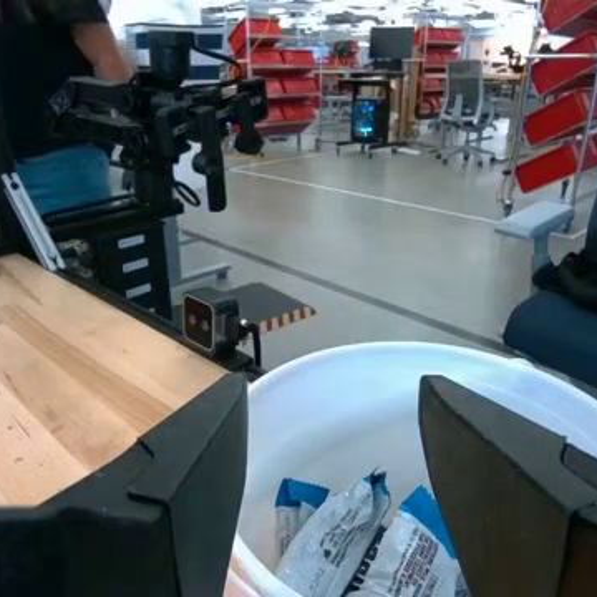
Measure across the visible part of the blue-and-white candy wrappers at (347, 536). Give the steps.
Physical size: about 2.5 cm
Edges: (312, 516), (367, 548)
Size in the image = sqrt((367 - 312)^2 + (548 - 516)^2) = 64 px
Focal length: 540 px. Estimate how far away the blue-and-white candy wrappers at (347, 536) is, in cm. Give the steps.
Distance from the camera = focal length * physical size / size in the image = 540 * 2.5 / 64 = 21.1 cm
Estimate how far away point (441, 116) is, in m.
5.14
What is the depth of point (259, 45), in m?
5.10
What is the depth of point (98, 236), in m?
0.83
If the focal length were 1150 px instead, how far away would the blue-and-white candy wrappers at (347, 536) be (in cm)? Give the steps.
Distance from the camera = focal length * physical size / size in the image = 1150 * 2.5 / 64 = 44.9 cm
